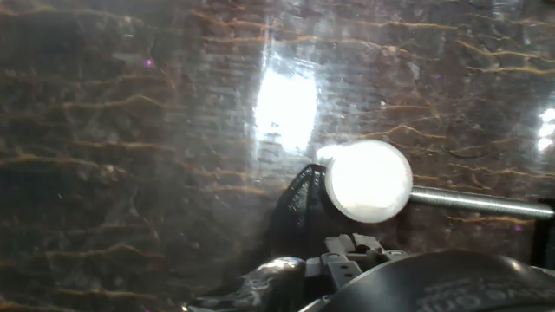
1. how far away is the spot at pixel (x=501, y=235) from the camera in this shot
40.8 centimetres
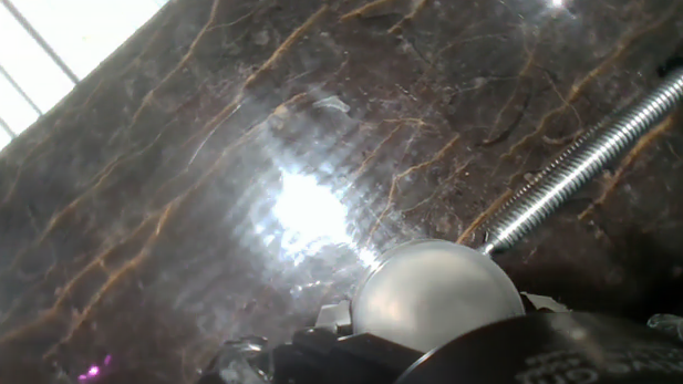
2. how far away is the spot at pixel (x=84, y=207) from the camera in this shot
27.9 centimetres
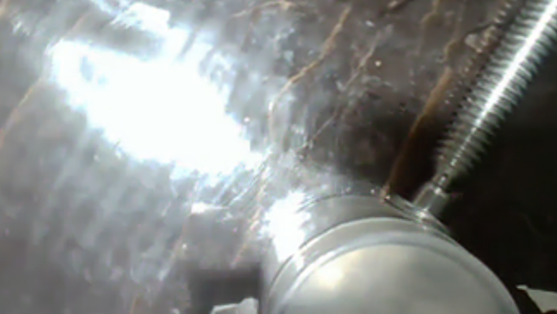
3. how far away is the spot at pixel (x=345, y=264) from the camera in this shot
19.7 centimetres
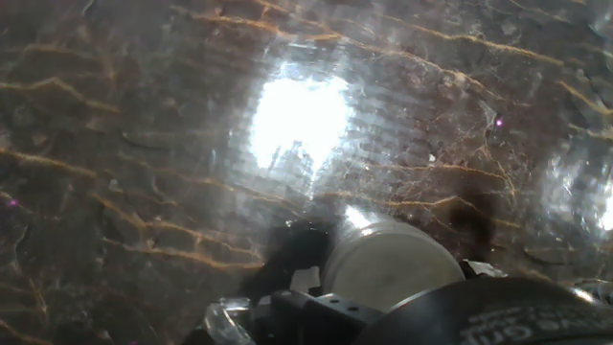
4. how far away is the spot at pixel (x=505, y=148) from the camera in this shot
27.1 centimetres
